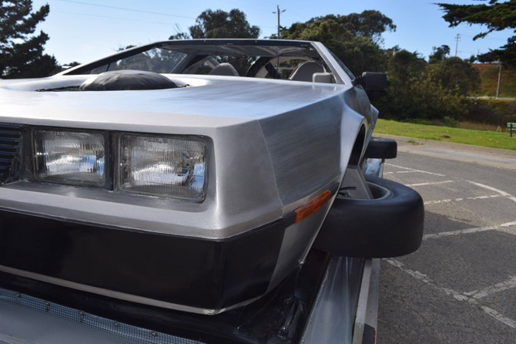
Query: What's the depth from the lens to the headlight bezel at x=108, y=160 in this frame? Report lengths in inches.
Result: It's about 49.1 inches away.
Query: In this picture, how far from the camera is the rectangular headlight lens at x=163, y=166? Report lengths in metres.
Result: It's about 1.237 metres away.
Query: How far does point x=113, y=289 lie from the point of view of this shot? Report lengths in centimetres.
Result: I'd estimate 123.4 centimetres.
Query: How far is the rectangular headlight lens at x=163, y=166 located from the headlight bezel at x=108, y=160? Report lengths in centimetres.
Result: Somewhere around 11.3 centimetres.
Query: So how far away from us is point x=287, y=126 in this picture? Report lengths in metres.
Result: 1.267 metres.
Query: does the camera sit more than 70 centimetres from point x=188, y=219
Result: yep
